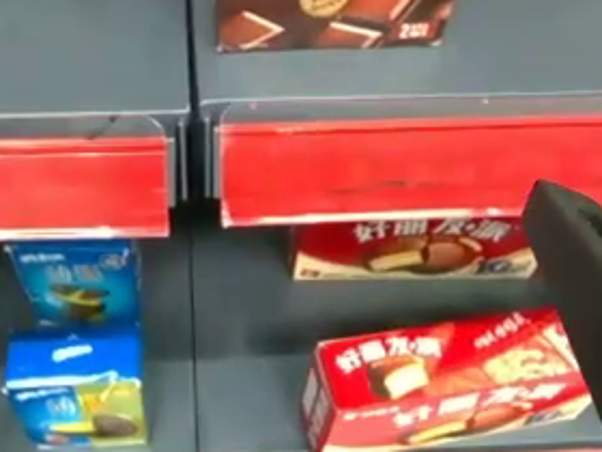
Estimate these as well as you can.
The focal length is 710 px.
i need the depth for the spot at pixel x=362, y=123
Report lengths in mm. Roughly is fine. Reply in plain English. Maybe 262 mm.
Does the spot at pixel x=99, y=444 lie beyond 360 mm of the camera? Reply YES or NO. YES
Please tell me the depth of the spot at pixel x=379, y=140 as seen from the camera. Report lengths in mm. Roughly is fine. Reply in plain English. 266 mm from the camera.
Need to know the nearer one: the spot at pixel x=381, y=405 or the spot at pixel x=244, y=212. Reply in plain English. I'd say the spot at pixel x=244, y=212.
